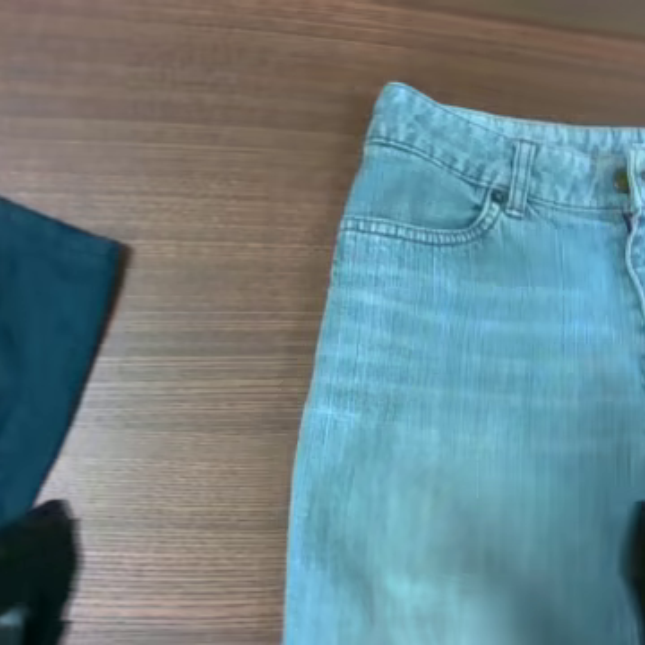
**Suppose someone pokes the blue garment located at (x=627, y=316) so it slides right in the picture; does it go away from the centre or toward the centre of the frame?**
Away from the centre

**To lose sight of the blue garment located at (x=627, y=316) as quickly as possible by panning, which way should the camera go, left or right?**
Left

